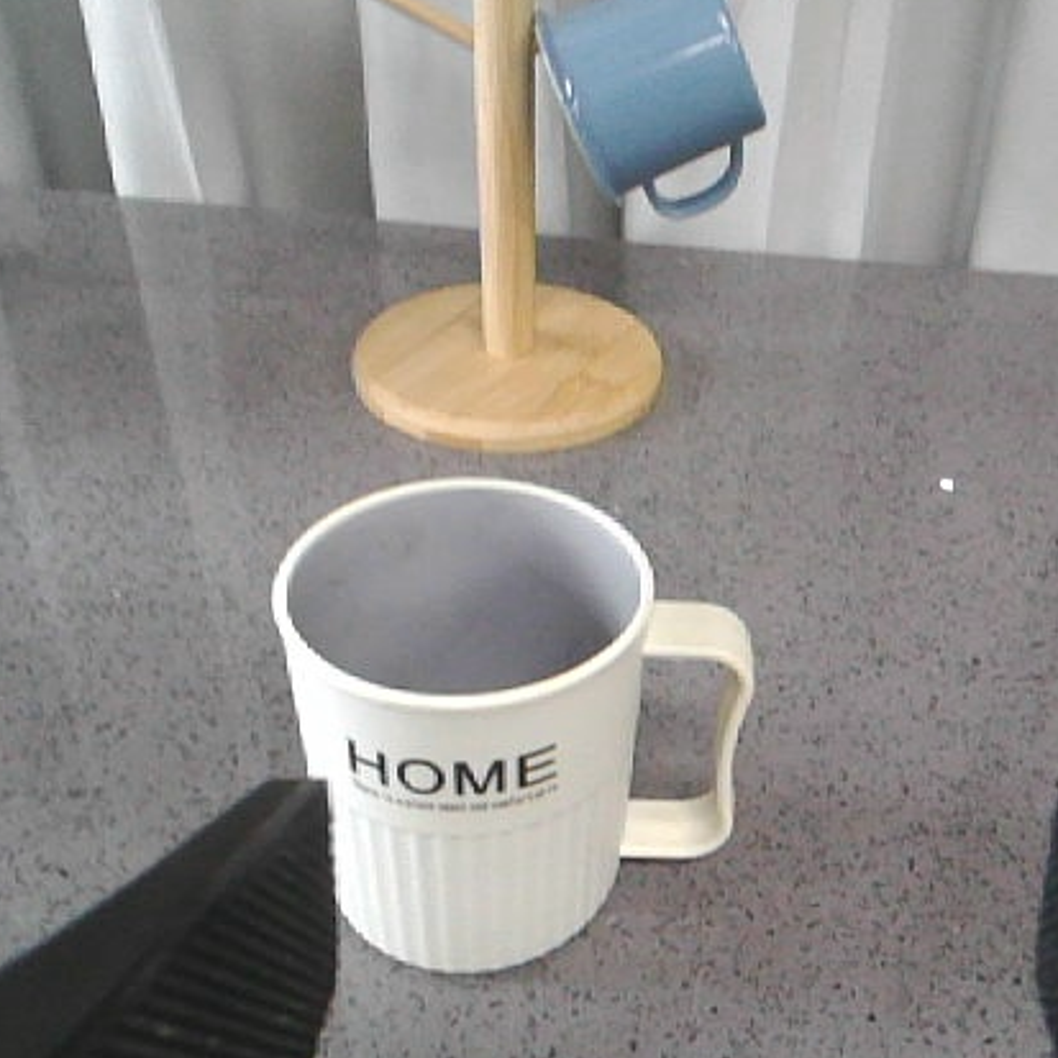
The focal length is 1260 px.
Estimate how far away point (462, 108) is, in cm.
63.8
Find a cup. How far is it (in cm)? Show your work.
Position in the image: (467, 621)
Opposite edges: (478, 479), (579, 929)
Size in pixels = √((579 − 478)² + (929 − 479)²) = 461 px
Actual size ≈ 11.6 cm
Depth = focal length × actual size ÷ size in pixels = 1260 × 11.6 ÷ 461 = 31.7 cm
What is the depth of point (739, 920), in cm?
33.3
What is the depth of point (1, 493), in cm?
45.5
